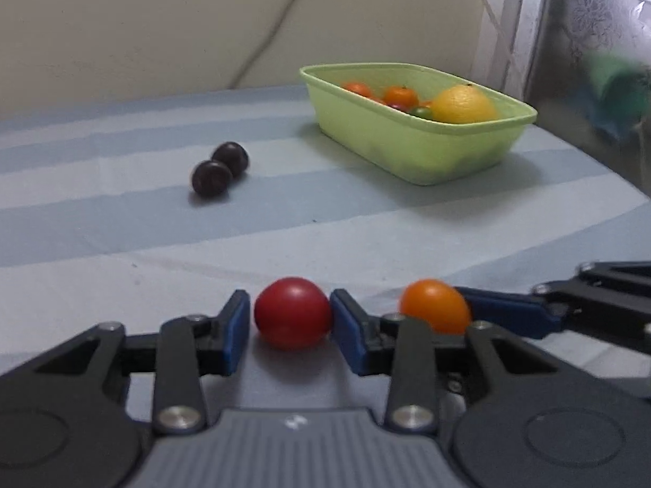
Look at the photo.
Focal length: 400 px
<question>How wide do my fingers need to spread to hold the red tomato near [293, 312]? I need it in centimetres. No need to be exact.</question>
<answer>3 cm</answer>
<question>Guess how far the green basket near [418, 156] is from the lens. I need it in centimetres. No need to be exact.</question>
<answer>26 cm</answer>
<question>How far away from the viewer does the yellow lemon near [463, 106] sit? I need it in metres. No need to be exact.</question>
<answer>0.29 m</answer>
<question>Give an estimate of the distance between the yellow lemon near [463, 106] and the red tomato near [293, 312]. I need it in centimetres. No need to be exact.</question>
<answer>23 cm</answer>
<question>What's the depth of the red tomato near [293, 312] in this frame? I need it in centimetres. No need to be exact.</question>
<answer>14 cm</answer>
